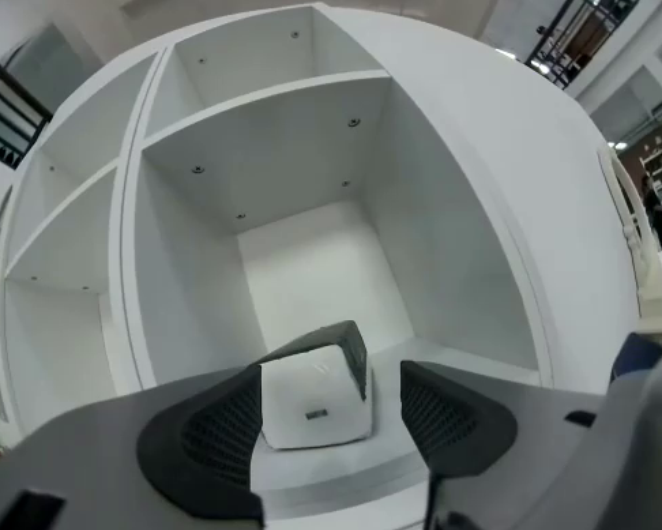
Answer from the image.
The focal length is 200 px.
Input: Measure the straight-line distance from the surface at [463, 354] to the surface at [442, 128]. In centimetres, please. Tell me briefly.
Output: Somewhere around 22.7 cm.
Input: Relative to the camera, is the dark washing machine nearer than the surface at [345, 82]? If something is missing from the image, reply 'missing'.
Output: missing
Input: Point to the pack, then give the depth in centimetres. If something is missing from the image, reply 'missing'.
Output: [316, 398], 12.7 cm
